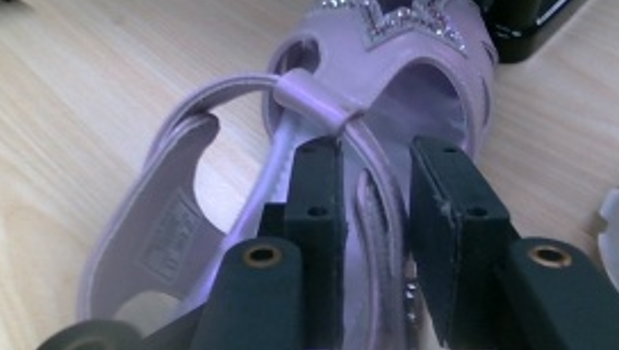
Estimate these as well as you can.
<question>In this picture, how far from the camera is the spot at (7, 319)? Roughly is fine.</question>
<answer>Roughly 15 centimetres from the viewpoint.</answer>
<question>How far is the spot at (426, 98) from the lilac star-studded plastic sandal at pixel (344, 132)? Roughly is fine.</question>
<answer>About 4 centimetres, straight-line.</answer>
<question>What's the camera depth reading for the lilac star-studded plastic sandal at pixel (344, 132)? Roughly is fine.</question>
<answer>Estimated at 10 centimetres.</answer>
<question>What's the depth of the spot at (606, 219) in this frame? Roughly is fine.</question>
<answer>About 14 centimetres from the camera.</answer>
